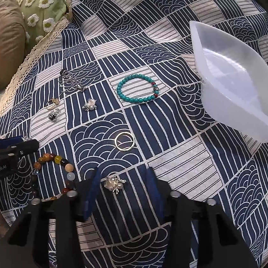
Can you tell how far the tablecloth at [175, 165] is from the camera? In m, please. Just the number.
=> 0.128
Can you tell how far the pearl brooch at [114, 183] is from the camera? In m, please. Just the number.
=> 0.122
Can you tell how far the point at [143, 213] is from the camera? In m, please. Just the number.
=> 0.110
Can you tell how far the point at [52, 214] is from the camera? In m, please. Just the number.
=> 0.053
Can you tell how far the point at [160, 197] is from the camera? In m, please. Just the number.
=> 0.073
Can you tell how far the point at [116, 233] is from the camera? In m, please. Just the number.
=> 0.100
